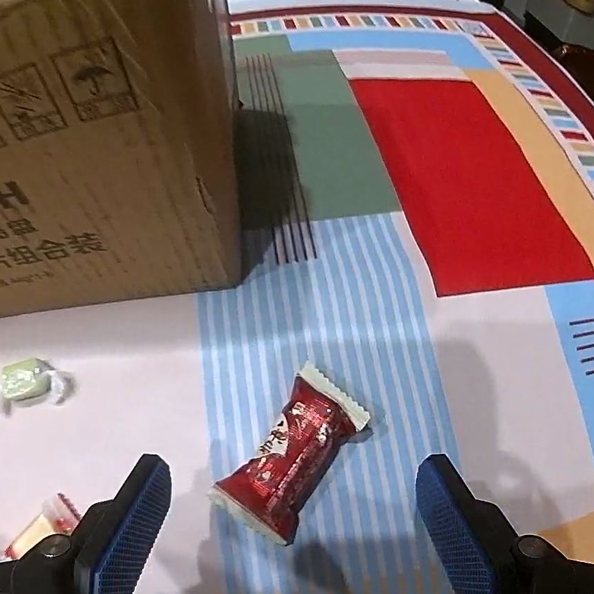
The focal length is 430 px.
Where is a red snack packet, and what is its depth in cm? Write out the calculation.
Location: (291, 466)
Endpoints: (245, 523), (343, 394)
Span in pixels = sqrt((343 - 245)^2 + (523 - 394)^2) = 162 px
Real span ≈ 6.1 cm
Depth = focal length * real span / span in pixels = 430 * 6.1 / 162 = 16.2 cm
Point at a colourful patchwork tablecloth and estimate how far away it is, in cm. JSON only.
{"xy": [468, 171], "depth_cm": 22.6}
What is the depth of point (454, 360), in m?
0.18
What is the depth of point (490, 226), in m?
0.21
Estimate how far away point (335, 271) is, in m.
0.20
